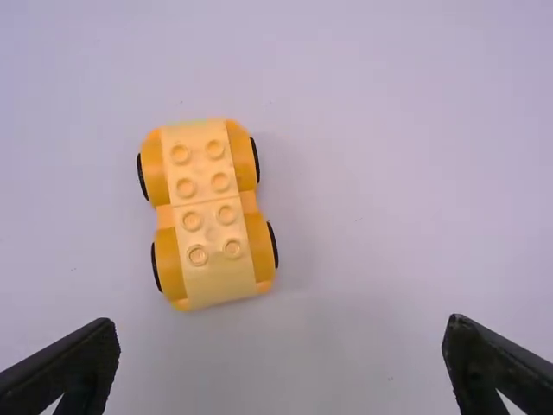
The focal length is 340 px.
[request] Camera's-eye view: which sideways move, right or left, would carry the gripper clear of the black wheel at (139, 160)?
[reply] Right
[request] If the robot grabbed at the view's centre and missed the black wheel, on which side of the black wheel did that attempt land, left or right?
[reply] Right
